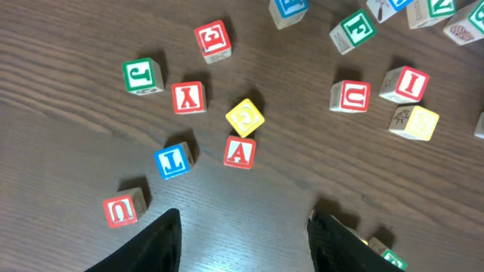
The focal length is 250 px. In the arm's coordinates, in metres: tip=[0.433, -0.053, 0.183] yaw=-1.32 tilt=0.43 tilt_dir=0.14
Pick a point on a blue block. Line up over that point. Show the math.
Blue block: at (170, 157)
Where the gripper would land: (234, 163)
Gap right in the image ≈ -0.065 m
Gap up in the image ≈ 0.006 m
Image right, in the arm's axes = (cos(yaw), sin(yaw)) = (cos(-1.32), sin(-1.32)) = (0.248, -0.969)
Image up, in the arm's axes = (-sin(yaw), cos(yaw)) = (0.969, 0.248)
Move = gap right · image right + gap up · image up = -0.065 · (0.248, -0.969) + 0.006 · (0.969, 0.248) = (-0.010, 0.064) m
Target = tip + move = (0.433, -0.053) + (-0.010, 0.064) = (0.423, 0.011) m
Length of the move = √((-0.010)² + 0.064²) = 0.065 m
Already lined up (within 0.02 m)? 0.065 ≥ 0.02, so no
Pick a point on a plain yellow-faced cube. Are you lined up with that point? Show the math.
Plain yellow-faced cube: at (414, 121)
Where the gripper would land: (234, 163)
Gap right in the image ≈ 0.190 m
Gap up in the image ≈ 0.047 m
Image right, in the arm's axes = (cos(yaw), sin(yaw)) = (cos(-1.32), sin(-1.32)) = (0.248, -0.969)
Image up, in the arm's axes = (-sin(yaw), cos(yaw)) = (0.969, 0.248)
Move = gap right · image right + gap up · image up = 0.190 · (0.248, -0.969) + 0.047 · (0.969, 0.248) = (0.093, -0.172) m
Target = tip + move = (0.433, -0.053) + (0.093, -0.172) = (0.526, -0.225) m
Length of the move = √(0.093² + (-0.172)²) = 0.196 m
Lined up (within 0.02 m)? 0.196 ≥ 0.02, so no
